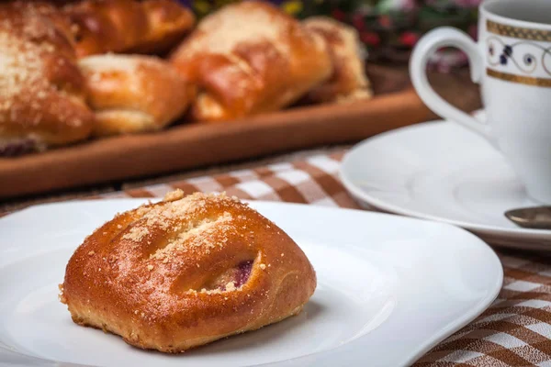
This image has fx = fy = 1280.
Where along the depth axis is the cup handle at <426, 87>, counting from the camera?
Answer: ~58.3 cm.
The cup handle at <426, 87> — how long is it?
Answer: ~5.8 cm.
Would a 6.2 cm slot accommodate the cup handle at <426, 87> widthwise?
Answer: Yes.
